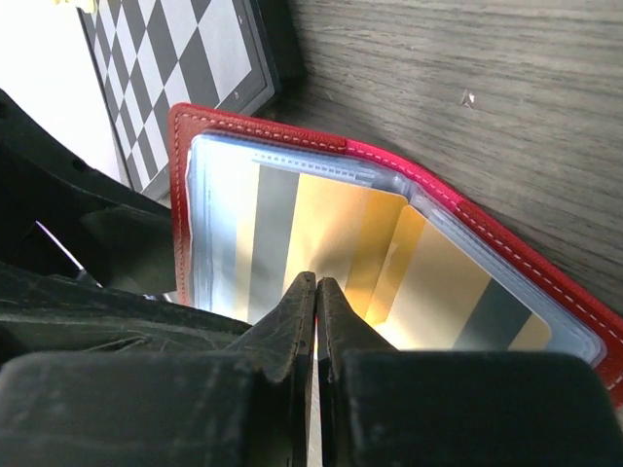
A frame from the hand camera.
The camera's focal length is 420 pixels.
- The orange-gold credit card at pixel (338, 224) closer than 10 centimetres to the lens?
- No.
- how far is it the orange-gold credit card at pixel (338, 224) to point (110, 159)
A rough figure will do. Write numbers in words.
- Fifty-eight centimetres.
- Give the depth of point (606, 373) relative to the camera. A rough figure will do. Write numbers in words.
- Nine centimetres.
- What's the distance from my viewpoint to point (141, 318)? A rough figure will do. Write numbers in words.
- Thirteen centimetres.
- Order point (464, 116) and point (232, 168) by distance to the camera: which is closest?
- Point (464, 116).
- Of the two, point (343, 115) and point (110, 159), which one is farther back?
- Point (110, 159).
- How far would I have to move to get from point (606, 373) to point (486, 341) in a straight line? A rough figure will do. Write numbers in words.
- Three centimetres.
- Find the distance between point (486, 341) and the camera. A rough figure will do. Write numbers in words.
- Twelve centimetres.
